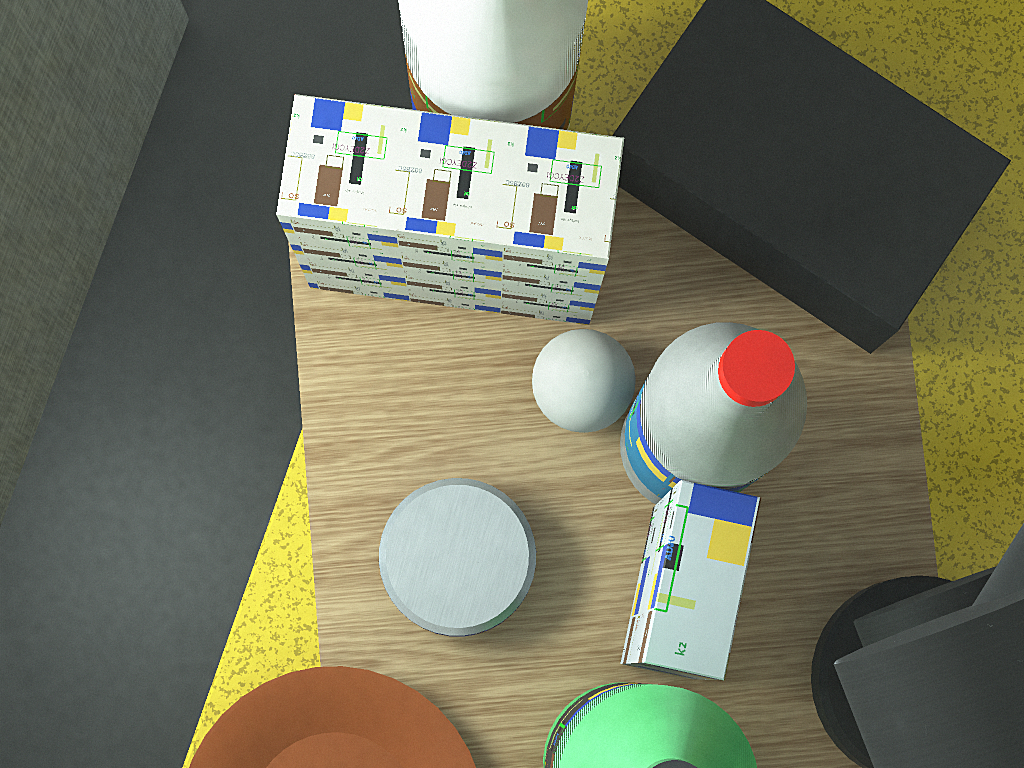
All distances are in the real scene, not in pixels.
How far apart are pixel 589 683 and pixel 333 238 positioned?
295 mm

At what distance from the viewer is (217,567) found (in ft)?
6.057

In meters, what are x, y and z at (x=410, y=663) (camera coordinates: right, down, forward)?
(-0.056, 0.154, 1.125)

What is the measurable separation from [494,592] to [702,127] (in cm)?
27.2

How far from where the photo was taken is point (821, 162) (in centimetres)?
108.3

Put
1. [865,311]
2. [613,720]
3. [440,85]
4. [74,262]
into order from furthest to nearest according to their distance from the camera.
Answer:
[74,262]
[865,311]
[440,85]
[613,720]

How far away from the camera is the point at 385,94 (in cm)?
190.9

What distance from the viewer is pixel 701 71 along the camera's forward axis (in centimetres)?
108.9

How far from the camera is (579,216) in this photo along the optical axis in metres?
0.968

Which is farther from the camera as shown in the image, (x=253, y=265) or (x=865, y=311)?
(x=253, y=265)

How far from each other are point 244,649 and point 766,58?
0.429 meters

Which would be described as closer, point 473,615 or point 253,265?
point 473,615

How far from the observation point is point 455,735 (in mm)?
1101

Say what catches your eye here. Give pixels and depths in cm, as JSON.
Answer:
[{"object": "ball", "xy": [583, 380], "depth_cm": 109.1}, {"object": "can", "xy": [457, 557], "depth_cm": 109.8}]

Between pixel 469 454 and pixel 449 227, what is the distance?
0.209m

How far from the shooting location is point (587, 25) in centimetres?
117.7

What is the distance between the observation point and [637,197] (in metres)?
1.159

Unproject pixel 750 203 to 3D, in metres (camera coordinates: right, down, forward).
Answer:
(0.126, -0.095, 1.080)
